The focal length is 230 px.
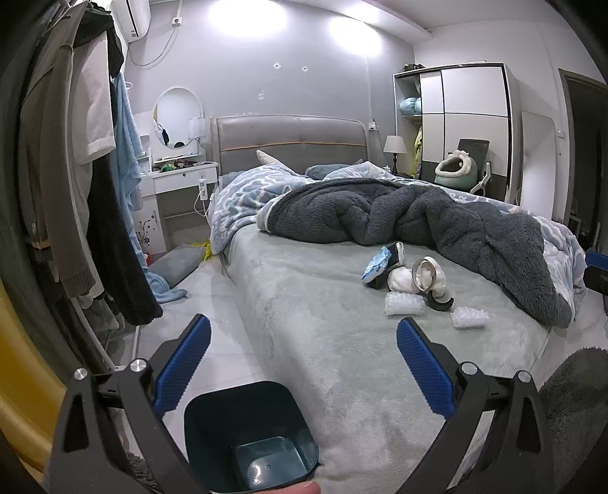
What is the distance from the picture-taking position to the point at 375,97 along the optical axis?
7.053 feet

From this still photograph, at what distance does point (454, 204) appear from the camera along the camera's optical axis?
53.9 centimetres

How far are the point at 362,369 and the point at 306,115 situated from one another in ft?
7.146

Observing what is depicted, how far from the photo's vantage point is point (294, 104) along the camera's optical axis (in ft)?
6.088

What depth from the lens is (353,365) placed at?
271 mm

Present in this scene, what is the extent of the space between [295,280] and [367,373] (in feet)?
0.867

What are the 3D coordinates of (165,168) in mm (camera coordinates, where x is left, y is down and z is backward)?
(1032, -626, -1467)

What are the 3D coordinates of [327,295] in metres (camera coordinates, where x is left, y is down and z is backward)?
(-0.047, 0.079, -0.419)

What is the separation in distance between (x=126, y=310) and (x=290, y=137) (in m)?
1.769

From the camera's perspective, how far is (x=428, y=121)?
79.46 inches

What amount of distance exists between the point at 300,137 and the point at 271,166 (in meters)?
0.659

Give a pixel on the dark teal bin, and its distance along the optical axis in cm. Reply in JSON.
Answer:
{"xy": [249, 433], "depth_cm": 45.9}

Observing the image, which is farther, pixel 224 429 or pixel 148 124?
pixel 148 124

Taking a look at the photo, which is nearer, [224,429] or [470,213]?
[224,429]

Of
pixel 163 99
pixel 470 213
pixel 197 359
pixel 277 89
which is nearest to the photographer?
pixel 197 359

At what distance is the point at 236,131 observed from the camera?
163.4cm

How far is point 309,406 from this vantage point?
0.954 ft

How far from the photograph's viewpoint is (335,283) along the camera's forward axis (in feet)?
1.480
